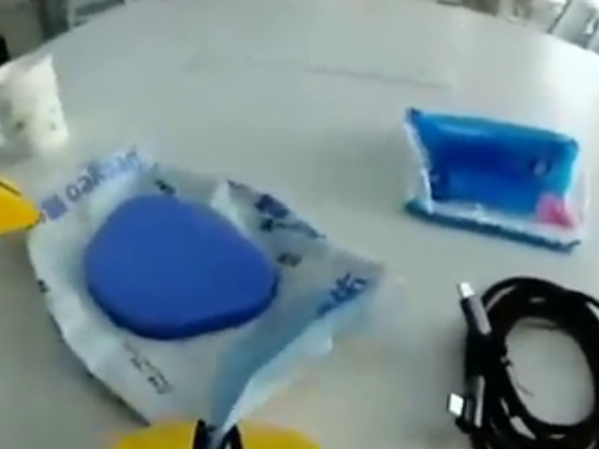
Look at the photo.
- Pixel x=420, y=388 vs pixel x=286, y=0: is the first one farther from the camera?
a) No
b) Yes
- a
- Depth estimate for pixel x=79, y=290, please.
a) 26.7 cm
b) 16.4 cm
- b
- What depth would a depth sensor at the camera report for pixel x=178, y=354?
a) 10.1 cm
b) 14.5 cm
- b
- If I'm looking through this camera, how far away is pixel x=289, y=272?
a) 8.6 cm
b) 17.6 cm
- b
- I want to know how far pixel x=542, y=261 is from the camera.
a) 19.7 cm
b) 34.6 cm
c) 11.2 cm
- a
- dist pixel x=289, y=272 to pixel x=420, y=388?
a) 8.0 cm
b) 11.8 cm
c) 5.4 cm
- a
